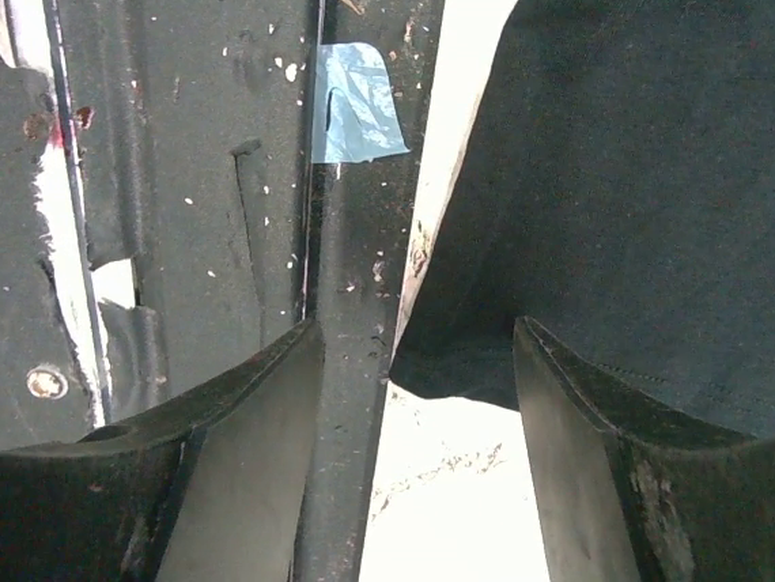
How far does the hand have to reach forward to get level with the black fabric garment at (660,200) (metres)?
0.022 metres
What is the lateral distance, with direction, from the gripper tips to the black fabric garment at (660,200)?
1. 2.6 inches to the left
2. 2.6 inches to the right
2
